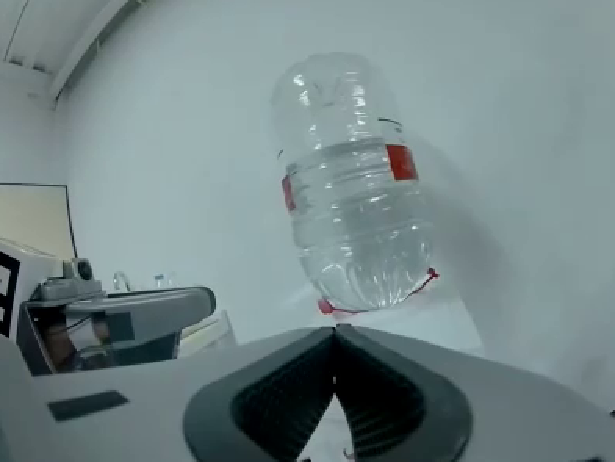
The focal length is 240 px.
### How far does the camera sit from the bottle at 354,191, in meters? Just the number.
0.334

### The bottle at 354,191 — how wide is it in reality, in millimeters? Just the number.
213

